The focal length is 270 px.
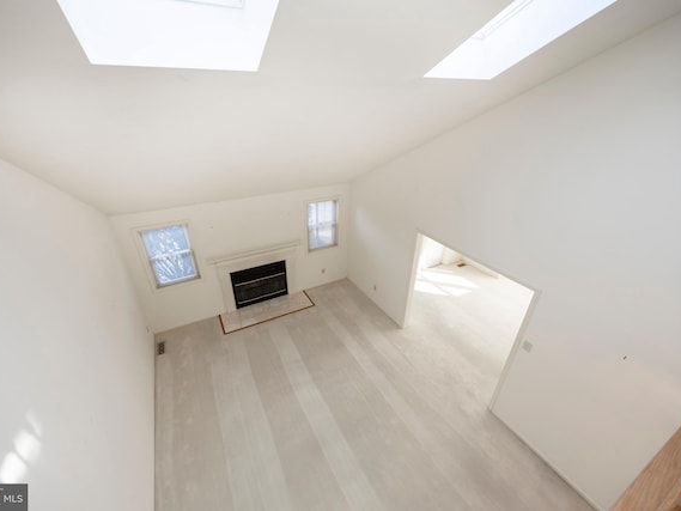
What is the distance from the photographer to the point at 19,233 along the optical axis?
166 cm

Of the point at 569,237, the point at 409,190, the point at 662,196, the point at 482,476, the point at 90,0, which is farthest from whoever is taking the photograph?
the point at 409,190

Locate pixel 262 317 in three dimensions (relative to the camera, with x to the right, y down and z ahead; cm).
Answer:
(-156, 122, 517)

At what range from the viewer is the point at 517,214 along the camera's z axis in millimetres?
2830

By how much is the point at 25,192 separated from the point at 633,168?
449cm

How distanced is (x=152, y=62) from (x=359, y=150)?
2518mm

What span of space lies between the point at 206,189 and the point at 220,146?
1.48m

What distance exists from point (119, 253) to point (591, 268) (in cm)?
558

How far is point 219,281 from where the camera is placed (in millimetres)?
4915

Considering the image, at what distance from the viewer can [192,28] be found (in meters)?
1.37

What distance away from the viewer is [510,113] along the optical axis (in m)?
2.69

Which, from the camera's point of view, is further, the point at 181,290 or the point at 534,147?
the point at 181,290

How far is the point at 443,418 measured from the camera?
3547 mm

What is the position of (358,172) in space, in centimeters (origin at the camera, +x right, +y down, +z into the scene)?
(29, -149, 485)

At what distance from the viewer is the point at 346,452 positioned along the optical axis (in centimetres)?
314

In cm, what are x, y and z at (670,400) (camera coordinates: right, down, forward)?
(250, 110, 217)

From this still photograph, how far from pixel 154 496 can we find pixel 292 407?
1633 mm

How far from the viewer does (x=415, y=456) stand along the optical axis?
314 cm

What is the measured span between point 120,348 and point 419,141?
14.1ft

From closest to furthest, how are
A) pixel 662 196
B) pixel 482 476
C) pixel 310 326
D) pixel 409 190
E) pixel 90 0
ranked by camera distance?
pixel 90 0 < pixel 662 196 < pixel 482 476 < pixel 409 190 < pixel 310 326

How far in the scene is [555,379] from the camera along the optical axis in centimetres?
288

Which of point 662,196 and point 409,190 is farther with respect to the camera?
point 409,190

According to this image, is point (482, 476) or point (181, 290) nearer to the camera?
point (482, 476)
